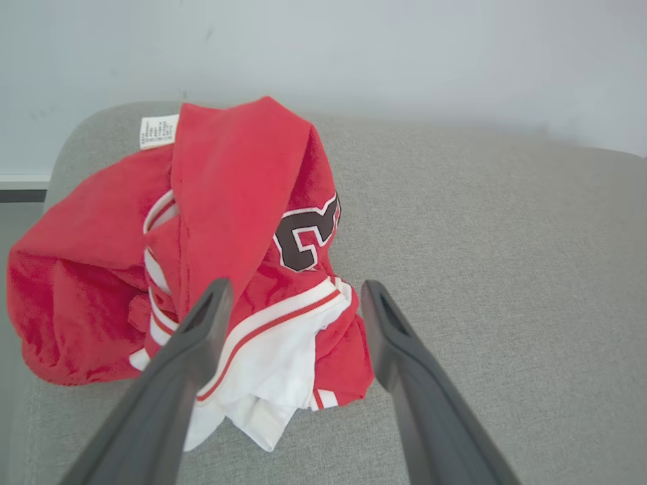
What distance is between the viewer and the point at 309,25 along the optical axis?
16.80 inches

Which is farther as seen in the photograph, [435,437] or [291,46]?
[291,46]

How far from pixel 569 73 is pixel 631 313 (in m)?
0.408

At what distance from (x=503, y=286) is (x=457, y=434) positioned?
299 millimetres

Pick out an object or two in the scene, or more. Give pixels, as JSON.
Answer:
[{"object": "clothing", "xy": [228, 221]}]

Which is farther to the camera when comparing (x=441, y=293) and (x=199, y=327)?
(x=441, y=293)

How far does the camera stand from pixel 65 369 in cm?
16.7

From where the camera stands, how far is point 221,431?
205mm

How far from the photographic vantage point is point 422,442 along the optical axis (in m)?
0.062

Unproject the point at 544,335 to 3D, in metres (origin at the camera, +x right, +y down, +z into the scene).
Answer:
(0.204, 0.086, 0.305)

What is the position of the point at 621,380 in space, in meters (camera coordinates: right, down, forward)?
(0.277, 0.128, 0.301)

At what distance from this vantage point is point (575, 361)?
29.9 centimetres

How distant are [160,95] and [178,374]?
502 millimetres

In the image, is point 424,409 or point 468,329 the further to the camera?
point 468,329

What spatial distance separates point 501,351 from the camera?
28.4 centimetres

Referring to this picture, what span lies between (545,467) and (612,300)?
0.668 ft

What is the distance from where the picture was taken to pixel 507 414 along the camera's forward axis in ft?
0.839

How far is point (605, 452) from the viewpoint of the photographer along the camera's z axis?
0.261 m
